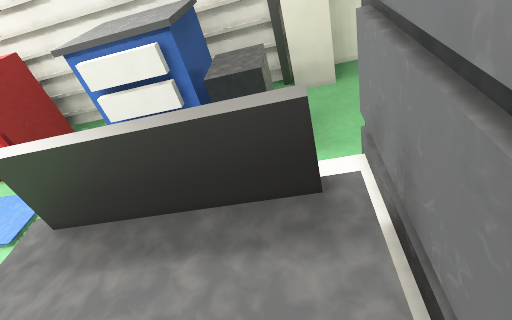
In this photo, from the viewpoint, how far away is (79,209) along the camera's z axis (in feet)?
1.802

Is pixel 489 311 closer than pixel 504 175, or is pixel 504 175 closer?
pixel 504 175

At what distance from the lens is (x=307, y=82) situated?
272.1 cm

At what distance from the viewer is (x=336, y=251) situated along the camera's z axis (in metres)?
0.398

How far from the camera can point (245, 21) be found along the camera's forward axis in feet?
8.621

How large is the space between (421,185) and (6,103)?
3.265 meters

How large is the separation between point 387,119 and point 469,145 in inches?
9.10

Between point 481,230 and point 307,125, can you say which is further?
point 307,125

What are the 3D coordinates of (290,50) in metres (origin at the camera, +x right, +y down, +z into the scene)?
(0.301, -0.955, 2.550)

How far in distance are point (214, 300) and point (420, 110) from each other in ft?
1.122

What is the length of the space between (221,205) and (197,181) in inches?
2.63

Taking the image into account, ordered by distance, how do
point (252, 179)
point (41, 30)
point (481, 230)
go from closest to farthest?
point (481, 230) < point (252, 179) < point (41, 30)

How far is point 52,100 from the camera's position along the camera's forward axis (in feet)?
10.600

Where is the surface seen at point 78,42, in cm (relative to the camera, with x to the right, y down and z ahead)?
(-110.8, -73.3, 182.4)

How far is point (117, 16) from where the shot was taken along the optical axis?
104.62 inches

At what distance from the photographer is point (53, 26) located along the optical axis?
274.1cm

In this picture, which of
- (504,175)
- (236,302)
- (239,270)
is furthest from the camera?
(239,270)

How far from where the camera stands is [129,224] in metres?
0.548

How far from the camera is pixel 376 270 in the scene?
1.196 ft

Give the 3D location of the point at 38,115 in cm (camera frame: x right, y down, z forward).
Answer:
(-210.1, -43.0, 282.4)

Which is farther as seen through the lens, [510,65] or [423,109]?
[423,109]

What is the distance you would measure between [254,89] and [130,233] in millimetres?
1351

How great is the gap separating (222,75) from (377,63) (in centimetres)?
135.3
